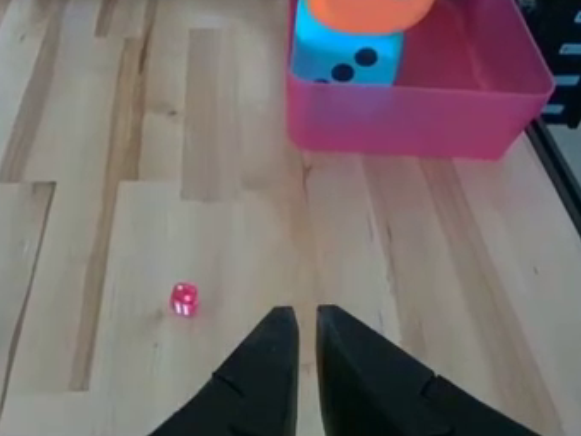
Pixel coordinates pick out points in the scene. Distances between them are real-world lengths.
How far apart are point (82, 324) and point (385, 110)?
0.238 metres

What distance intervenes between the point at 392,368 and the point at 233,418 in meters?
0.026

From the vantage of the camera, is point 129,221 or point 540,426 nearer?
point 540,426

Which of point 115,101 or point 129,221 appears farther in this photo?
point 115,101

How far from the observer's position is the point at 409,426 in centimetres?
6.2

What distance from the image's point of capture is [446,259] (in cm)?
37.0

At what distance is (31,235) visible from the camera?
0.350 meters

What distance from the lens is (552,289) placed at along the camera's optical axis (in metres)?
0.362

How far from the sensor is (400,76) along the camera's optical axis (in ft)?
1.625

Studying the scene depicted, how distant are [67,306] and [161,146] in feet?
0.481

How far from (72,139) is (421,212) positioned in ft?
0.863

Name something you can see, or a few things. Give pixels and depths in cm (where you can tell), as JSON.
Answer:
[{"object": "tray", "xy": [510, 88]}, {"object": "teal die", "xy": [347, 57], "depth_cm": 39.7}]

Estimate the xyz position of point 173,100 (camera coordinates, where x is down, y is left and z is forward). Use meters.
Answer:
(-0.096, 0.096, 0.449)

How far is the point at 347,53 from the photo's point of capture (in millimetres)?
396

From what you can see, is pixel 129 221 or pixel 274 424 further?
pixel 129 221

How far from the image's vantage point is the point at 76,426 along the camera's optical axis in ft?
0.907

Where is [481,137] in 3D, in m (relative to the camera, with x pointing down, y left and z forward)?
(-0.057, -0.135, 0.404)

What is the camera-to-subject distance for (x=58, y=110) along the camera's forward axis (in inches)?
16.91
